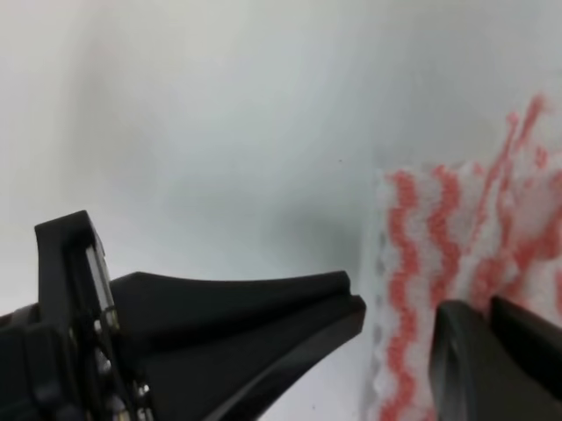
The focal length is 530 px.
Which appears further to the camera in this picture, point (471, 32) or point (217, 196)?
point (217, 196)

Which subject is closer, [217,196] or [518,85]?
[518,85]

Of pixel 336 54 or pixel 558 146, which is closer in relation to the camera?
pixel 558 146

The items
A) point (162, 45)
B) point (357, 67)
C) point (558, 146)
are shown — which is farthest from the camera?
point (162, 45)

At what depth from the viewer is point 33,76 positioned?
308 mm

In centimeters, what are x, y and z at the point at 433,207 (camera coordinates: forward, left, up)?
(18.2, -5.5, 0.6)

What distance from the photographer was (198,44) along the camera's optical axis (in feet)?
0.80

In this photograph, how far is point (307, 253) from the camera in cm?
21.0

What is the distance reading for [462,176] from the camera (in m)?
0.18

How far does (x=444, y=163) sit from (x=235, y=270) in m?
0.10

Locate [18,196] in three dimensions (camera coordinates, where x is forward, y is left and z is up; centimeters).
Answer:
(31.1, 14.6, 1.7)

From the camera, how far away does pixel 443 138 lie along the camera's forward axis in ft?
0.60

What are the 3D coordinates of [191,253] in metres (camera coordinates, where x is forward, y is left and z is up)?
(0.242, 0.036, -0.013)

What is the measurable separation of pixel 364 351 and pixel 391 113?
0.286 ft

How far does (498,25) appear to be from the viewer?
6.93 inches

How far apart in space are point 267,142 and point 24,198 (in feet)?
0.54

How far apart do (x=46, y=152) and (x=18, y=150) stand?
26 millimetres

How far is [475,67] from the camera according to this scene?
0.589 ft

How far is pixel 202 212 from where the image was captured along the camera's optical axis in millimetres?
240

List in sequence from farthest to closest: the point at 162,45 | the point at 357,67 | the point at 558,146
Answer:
the point at 162,45 → the point at 357,67 → the point at 558,146

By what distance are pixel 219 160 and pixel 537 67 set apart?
0.13 m

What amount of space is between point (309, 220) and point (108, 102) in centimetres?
13.2

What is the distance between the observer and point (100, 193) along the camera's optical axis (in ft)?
0.90
